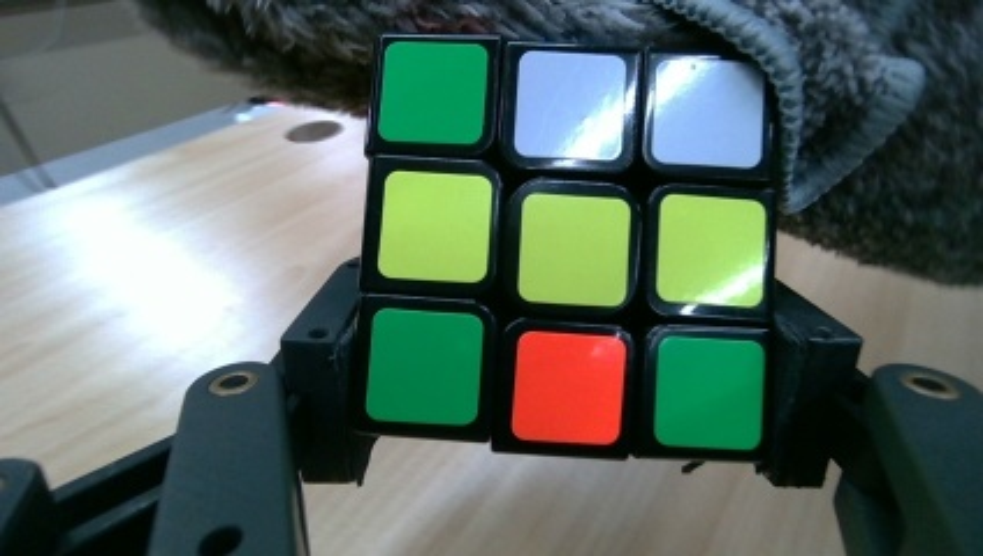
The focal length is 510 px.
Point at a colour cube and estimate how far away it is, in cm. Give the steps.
Location: (569, 279)
Edge pixels: (365, 238), (773, 258)
Size in pixels = sqrt((773 - 365)**2 + (258 - 238)**2) = 408 px
Actual size ~ 6.2 cm
Depth = focal length * actual size / size in pixels = 510 * 6.2 / 408 = 7.8 cm
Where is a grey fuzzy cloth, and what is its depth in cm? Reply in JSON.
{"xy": [872, 63], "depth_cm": 8.8}
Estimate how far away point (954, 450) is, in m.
0.054
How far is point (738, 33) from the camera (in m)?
0.073
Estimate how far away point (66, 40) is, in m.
1.165
